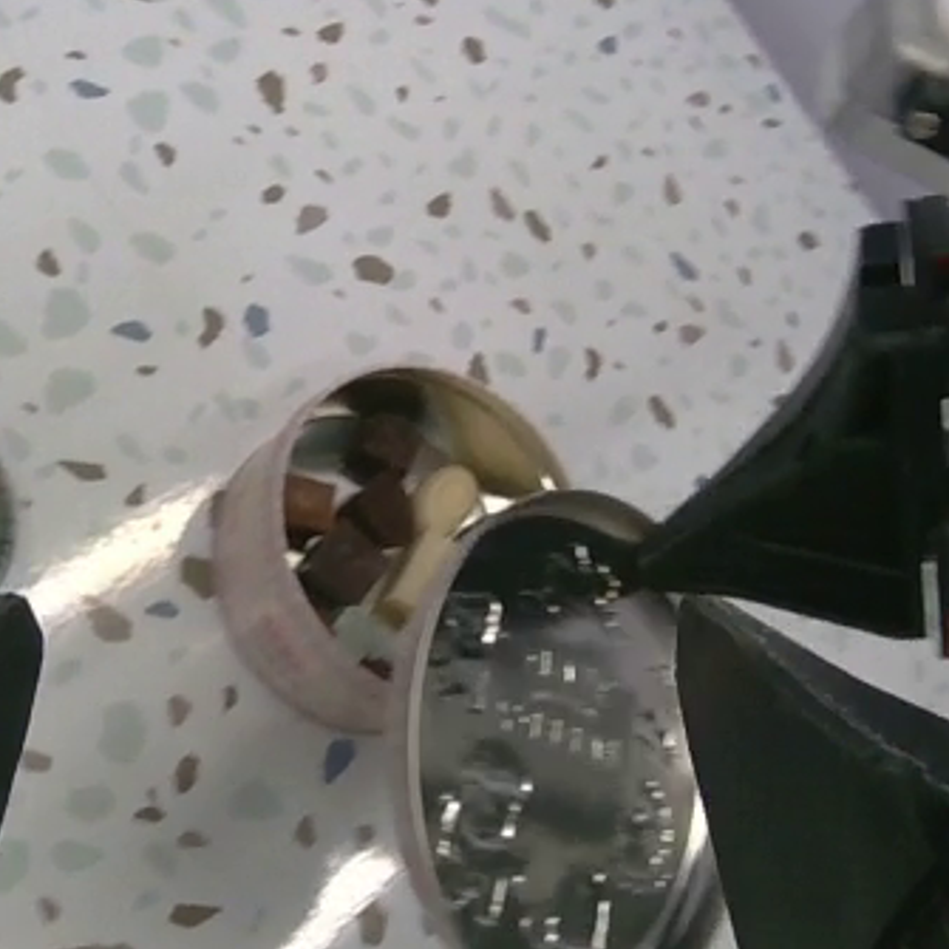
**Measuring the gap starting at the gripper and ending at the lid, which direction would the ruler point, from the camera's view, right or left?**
right

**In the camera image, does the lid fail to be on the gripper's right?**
no

